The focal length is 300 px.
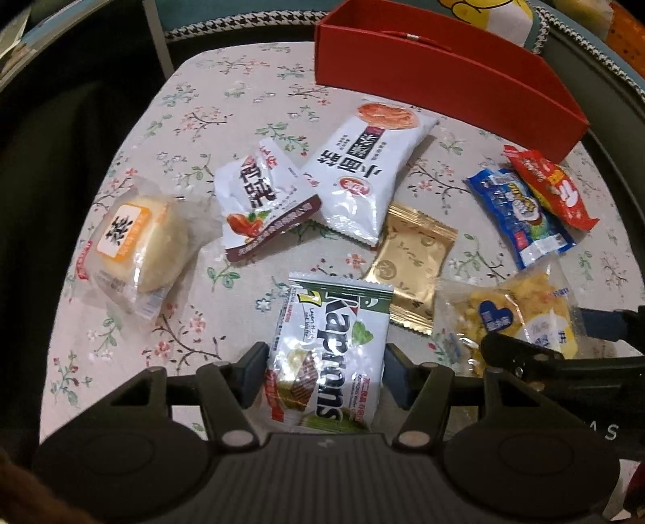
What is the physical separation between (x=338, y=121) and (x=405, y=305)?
16.9 cm

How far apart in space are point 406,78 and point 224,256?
0.23m

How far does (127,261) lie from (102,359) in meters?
0.07

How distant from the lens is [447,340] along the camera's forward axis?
0.556 ft

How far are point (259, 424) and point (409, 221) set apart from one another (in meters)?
0.15

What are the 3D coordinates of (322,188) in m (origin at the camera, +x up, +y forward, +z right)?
(0.059, 0.188, -0.002)

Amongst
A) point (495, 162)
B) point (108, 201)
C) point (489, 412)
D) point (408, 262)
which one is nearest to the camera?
point (489, 412)

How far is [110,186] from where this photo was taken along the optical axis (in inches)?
8.07

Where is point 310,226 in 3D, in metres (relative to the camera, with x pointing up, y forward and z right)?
(0.034, 0.194, -0.010)

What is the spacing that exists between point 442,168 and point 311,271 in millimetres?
139

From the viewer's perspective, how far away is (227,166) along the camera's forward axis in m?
0.20

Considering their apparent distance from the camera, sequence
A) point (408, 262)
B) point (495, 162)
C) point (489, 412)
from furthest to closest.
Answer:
point (495, 162), point (408, 262), point (489, 412)

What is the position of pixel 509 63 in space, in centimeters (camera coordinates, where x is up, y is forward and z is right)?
(30.7, 28.4, 26.1)

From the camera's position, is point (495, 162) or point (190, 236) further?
point (495, 162)

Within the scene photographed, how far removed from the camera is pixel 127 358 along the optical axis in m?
0.15

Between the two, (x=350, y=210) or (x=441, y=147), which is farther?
(x=441, y=147)

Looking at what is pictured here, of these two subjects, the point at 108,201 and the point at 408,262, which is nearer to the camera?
the point at 408,262

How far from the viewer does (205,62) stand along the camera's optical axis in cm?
28.7

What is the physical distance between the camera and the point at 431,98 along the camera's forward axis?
9.38 inches

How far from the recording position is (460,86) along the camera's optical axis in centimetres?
21.4

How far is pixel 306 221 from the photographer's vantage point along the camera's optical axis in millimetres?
196

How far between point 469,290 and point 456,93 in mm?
187

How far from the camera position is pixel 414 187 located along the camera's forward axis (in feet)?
0.69
